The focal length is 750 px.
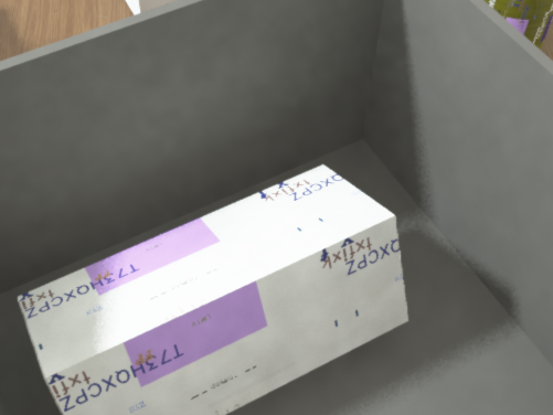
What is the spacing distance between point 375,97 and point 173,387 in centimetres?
24.1

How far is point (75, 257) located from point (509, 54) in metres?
0.285

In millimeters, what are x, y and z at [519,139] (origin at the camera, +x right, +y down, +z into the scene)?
(123, -34, 386)

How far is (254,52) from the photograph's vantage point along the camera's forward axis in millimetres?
422

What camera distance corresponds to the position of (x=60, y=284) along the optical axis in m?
0.391

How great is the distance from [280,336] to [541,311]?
0.504ft

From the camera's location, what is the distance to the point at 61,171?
41.3 centimetres

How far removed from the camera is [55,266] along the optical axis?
1.550 feet

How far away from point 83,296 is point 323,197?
13.9 cm

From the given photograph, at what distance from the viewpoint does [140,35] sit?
37.2cm

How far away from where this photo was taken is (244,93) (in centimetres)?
44.3

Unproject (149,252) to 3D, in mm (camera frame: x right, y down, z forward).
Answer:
(-68, 24, 401)

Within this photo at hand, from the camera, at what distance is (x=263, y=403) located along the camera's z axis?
1.394 ft

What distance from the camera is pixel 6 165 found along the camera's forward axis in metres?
0.389

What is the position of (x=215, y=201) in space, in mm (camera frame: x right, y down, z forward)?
(-41, -4, 509)

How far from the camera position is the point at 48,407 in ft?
1.381
